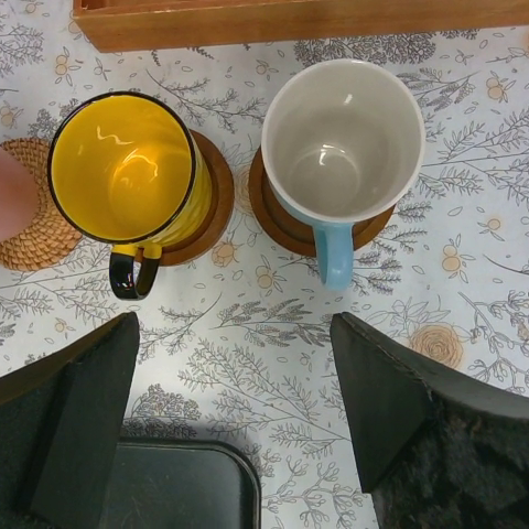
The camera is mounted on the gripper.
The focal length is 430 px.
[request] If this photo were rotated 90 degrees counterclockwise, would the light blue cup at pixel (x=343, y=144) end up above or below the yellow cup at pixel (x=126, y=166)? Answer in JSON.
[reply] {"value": "above"}
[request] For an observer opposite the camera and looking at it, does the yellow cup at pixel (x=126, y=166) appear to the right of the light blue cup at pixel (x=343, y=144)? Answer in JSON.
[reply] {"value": "yes"}
